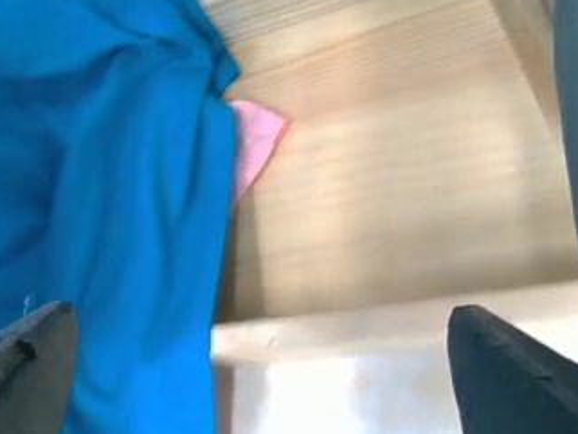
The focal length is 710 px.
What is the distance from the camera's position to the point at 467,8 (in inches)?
16.44

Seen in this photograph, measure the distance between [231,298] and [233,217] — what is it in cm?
5.3

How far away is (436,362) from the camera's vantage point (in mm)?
374

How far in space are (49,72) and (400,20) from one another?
218 mm

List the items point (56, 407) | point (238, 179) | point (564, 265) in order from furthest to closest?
point (238, 179)
point (564, 265)
point (56, 407)

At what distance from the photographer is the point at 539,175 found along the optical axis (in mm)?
375

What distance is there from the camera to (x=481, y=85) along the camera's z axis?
0.402 metres

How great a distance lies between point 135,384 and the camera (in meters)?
0.405

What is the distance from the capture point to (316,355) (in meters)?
0.398

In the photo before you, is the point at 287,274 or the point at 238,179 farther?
the point at 238,179

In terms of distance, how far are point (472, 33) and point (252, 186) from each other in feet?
0.534

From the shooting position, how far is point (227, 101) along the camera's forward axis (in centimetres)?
47.3

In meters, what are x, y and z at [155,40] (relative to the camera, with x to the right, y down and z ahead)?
(-0.084, -0.112, 0.446)

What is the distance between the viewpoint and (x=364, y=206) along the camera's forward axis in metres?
0.414

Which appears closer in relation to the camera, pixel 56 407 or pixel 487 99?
pixel 56 407

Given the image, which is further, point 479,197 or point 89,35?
point 89,35

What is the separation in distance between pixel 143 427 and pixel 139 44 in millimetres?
232

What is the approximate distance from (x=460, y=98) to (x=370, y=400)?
17.8 centimetres

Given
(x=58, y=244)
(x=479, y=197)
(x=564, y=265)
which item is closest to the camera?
(x=564, y=265)

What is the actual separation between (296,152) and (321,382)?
0.469 ft

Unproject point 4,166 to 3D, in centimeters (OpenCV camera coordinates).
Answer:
(-17.4, -3.1, 42.9)

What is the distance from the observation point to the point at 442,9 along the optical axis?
16.73 inches

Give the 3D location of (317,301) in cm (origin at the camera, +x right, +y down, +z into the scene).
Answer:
(1.7, 4.9, 41.2)
